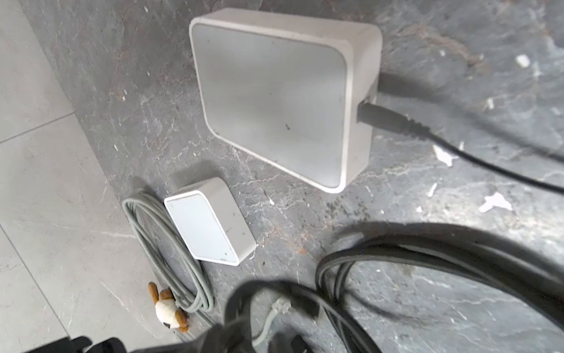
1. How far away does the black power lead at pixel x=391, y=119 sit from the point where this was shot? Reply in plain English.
The black power lead at pixel x=391, y=119 is at a depth of 0.133 metres.
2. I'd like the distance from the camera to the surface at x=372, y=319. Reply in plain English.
The distance from the camera to the surface at x=372, y=319 is 0.228 metres.
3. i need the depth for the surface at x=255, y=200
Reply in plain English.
The surface at x=255, y=200 lies at roughly 0.258 metres from the camera.
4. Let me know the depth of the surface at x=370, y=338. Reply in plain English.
The camera is separated from the surface at x=370, y=338 by 0.239 metres.
